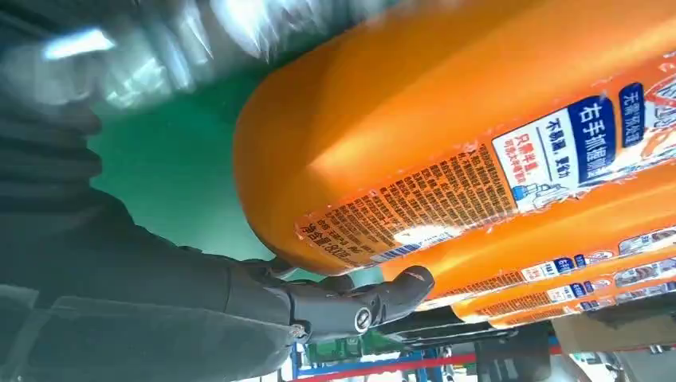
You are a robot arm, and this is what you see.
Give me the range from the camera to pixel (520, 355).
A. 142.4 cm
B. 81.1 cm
A. 142.4 cm
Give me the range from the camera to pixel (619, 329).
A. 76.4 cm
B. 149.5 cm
A. 76.4 cm
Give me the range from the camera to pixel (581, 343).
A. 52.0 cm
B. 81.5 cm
B. 81.5 cm
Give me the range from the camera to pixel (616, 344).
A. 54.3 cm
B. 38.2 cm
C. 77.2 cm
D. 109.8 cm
C. 77.2 cm
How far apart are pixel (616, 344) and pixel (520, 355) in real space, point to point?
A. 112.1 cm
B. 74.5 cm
B. 74.5 cm
